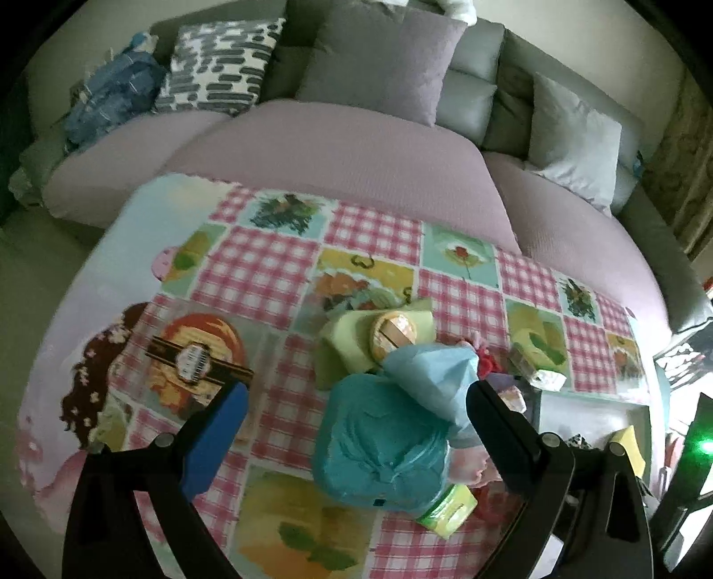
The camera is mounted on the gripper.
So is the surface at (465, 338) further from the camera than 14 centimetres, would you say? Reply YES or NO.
YES

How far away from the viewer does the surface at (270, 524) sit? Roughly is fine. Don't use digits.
seventeen centimetres

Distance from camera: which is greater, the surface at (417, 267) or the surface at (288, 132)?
the surface at (288, 132)

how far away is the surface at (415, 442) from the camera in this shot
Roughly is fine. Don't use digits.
fourteen centimetres

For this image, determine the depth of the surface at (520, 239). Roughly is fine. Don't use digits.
forty-eight centimetres

